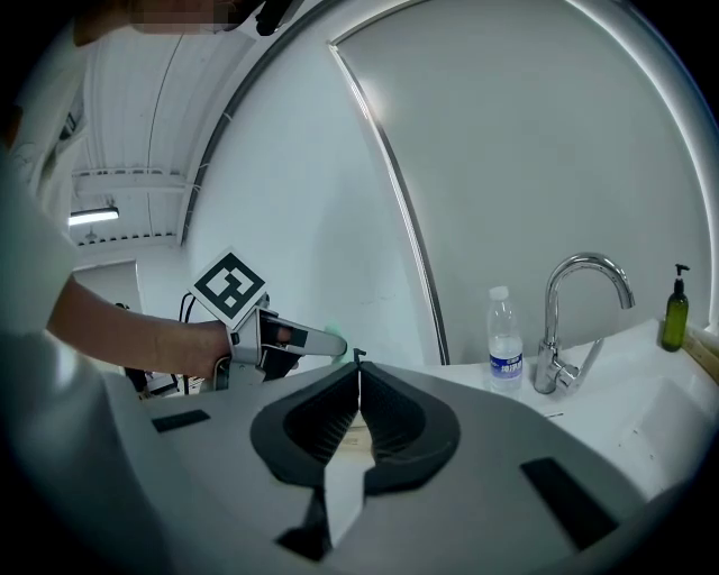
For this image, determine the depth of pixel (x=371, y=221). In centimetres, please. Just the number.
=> 42.3
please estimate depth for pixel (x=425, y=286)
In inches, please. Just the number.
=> 21.7
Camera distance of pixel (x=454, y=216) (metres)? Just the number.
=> 0.466
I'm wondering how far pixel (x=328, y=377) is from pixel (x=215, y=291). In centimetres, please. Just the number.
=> 13.4
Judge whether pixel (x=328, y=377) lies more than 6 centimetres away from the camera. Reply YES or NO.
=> YES
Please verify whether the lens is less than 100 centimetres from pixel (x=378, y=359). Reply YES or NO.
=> YES
